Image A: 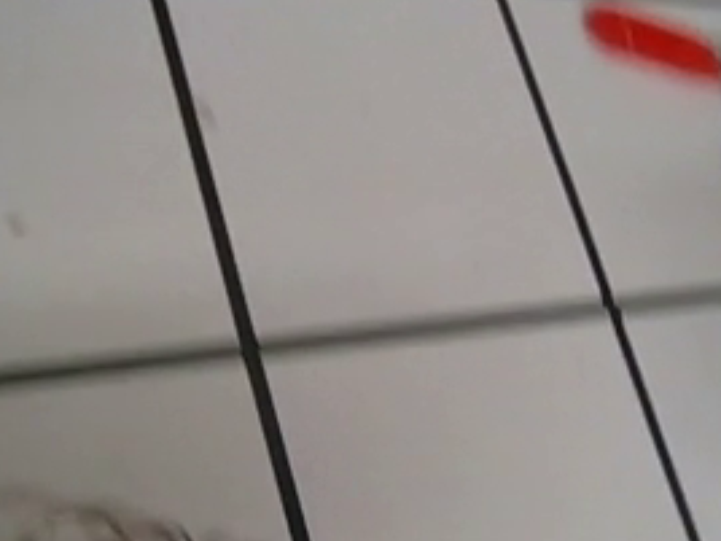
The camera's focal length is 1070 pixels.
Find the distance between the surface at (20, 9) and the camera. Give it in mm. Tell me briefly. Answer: About 234 mm.
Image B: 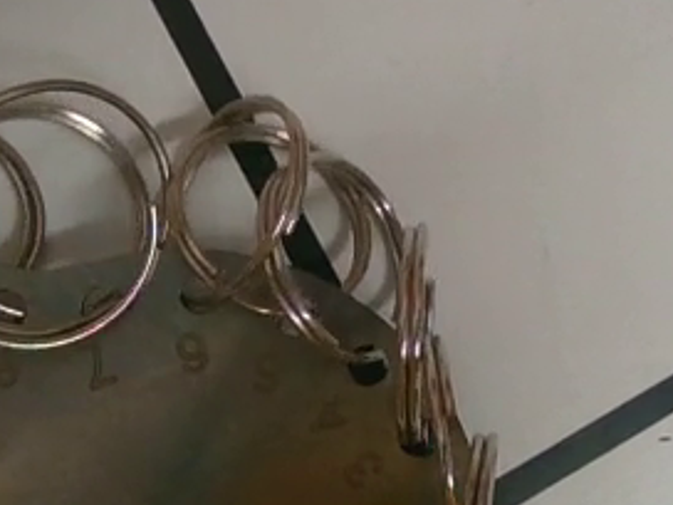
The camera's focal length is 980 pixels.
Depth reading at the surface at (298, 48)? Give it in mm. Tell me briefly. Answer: The surface at (298, 48) sits about 113 mm away.
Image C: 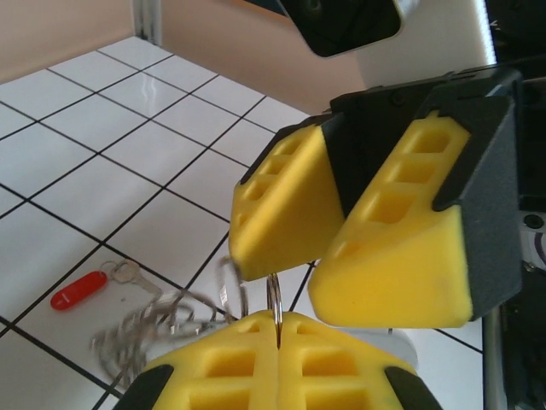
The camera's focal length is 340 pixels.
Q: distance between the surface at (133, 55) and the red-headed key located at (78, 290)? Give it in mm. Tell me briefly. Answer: I'd say 466 mm.
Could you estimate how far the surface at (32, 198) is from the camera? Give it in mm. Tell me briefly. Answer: That's 360 mm.
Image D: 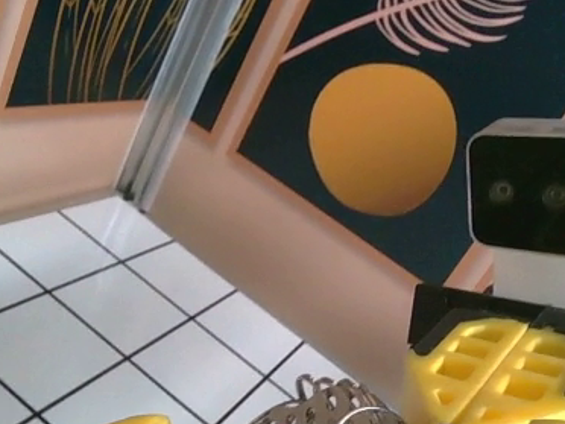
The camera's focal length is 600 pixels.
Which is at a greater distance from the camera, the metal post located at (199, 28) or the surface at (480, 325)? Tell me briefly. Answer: The farther one is the metal post located at (199, 28).
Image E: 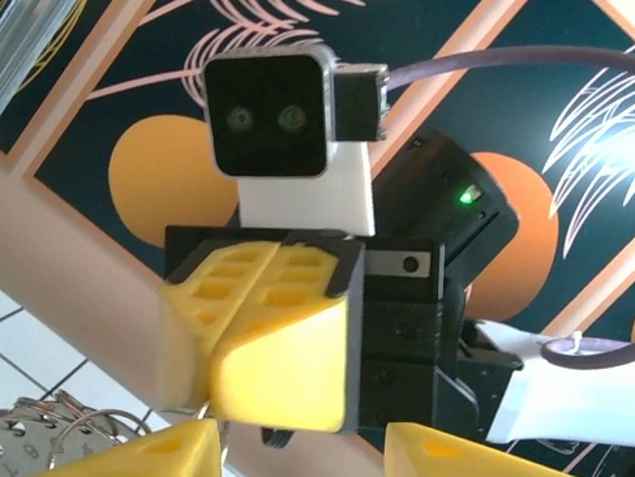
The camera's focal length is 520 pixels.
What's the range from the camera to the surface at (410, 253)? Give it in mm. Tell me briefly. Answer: Around 187 mm.
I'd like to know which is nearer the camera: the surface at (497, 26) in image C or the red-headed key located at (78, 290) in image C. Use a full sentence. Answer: The surface at (497, 26) in image C is the nearer one.
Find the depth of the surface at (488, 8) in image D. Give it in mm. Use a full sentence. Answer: The camera is 613 mm from the surface at (488, 8) in image D.
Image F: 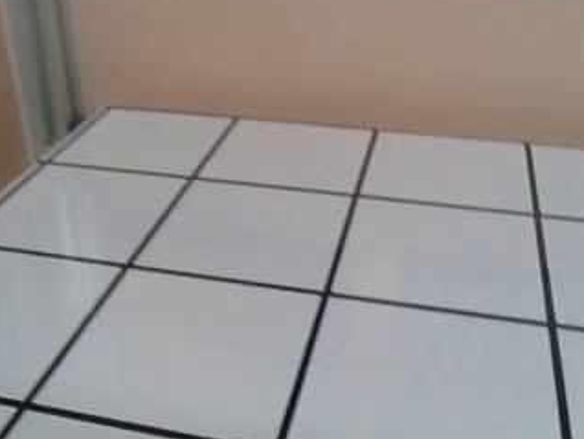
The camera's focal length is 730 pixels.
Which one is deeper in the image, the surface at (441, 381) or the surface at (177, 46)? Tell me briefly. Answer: The surface at (177, 46), I'd say.
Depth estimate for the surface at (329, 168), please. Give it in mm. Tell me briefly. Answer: It's roughly 457 mm from the lens.
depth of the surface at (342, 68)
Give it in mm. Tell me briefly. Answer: About 515 mm.
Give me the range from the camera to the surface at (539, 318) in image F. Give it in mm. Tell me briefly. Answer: About 325 mm from the camera.
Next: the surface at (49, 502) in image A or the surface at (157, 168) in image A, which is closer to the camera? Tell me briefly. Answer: The surface at (49, 502) in image A sits closer.
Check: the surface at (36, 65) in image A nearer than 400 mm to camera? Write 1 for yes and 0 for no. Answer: 1
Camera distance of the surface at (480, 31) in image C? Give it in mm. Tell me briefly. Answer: 112 mm, roughly.
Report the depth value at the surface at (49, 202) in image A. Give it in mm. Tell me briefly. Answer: Roughly 217 mm from the viewpoint.
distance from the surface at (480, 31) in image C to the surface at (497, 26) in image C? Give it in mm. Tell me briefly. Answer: I'd say 54 mm.
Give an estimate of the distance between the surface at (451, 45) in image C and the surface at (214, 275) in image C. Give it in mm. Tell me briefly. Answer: Approximately 286 mm.
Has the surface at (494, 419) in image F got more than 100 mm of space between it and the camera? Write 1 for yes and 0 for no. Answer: 1
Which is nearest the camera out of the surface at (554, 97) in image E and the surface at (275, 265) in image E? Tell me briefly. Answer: That's the surface at (275, 265) in image E.
